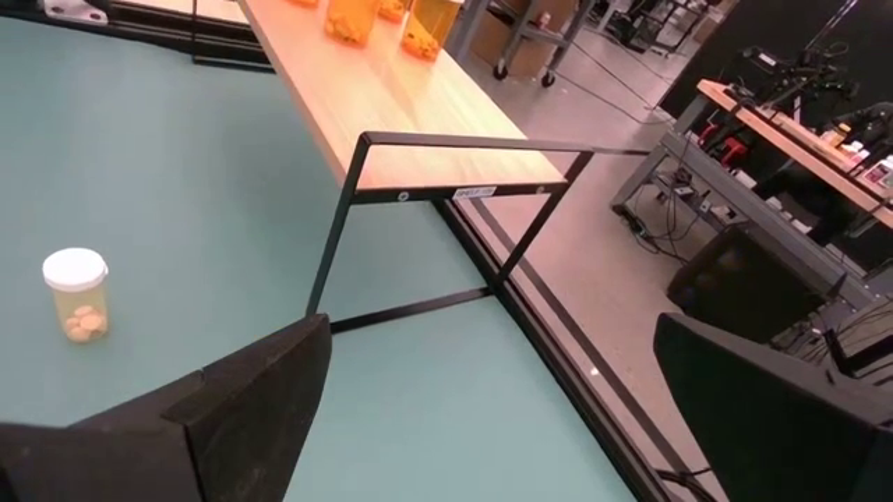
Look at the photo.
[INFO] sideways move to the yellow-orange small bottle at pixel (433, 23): Left 26 millimeters.
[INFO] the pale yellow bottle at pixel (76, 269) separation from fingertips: 261 millimeters.
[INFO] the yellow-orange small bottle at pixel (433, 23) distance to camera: 416 millimeters.
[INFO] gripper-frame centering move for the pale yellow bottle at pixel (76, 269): Left 220 millimeters, then down 41 millimeters.
